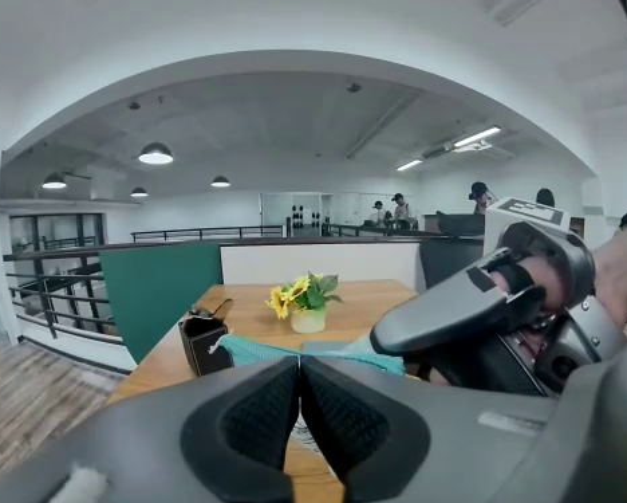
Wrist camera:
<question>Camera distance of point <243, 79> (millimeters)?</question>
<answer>Somewhere near 2349mm.</answer>
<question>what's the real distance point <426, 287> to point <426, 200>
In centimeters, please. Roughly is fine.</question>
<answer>My estimate is 515cm.</answer>
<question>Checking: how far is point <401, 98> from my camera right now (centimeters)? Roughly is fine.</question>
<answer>Its depth is about 285cm.</answer>
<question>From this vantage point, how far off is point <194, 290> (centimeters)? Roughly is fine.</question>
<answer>The camera is 95cm from point <194, 290>.</answer>
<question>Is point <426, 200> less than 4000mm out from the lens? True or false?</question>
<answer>False.</answer>
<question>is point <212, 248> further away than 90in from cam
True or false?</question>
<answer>False.</answer>
